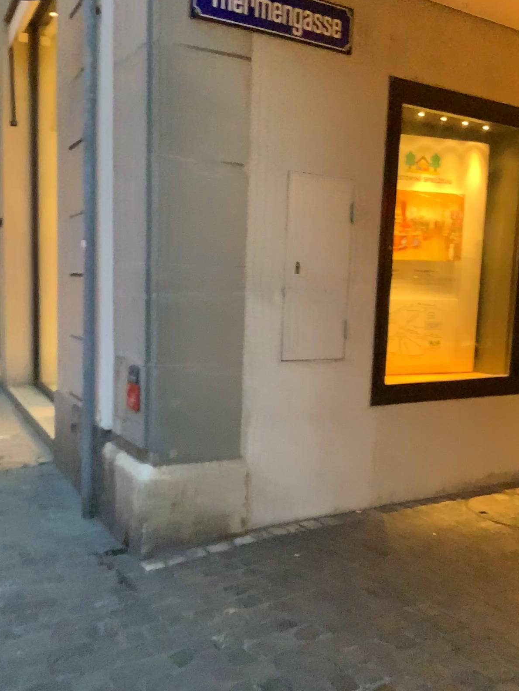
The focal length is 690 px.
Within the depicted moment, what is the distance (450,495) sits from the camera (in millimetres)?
4140

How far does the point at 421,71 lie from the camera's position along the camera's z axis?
12.0 feet

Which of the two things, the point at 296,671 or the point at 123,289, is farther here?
the point at 123,289

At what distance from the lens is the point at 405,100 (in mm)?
3674

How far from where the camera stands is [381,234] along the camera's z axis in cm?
358

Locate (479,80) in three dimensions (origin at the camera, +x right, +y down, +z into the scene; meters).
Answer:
(1.21, -1.46, 3.89)

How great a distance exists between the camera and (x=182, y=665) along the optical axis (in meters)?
2.18

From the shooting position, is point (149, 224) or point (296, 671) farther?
point (149, 224)

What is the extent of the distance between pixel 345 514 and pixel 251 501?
1.91 ft

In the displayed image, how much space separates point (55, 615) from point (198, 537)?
2.79 ft

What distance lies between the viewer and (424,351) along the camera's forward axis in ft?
14.2

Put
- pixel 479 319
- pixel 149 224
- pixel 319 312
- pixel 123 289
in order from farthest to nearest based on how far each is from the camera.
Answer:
pixel 479 319, pixel 319 312, pixel 123 289, pixel 149 224

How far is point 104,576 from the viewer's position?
2800 millimetres

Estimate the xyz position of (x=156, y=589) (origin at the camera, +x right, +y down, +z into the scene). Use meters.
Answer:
(-0.40, 0.96, 2.69)

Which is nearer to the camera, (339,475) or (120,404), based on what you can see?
(120,404)

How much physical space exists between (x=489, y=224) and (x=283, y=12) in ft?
6.16

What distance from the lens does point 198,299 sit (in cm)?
309

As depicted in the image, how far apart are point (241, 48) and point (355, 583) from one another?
2326 millimetres

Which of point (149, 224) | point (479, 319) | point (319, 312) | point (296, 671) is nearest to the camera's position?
point (296, 671)

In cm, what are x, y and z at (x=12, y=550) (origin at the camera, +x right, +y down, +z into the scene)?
(-110, 91, 304)

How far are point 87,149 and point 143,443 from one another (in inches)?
59.1

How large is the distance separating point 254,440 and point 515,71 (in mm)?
2611

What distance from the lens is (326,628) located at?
239 cm
